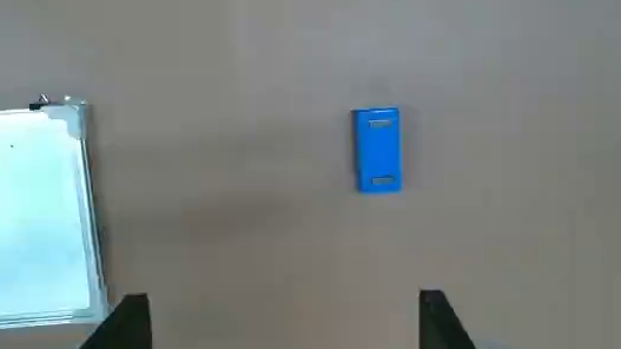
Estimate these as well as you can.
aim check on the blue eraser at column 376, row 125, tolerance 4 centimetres no
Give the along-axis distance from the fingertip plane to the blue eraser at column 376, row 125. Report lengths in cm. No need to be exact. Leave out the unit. 42
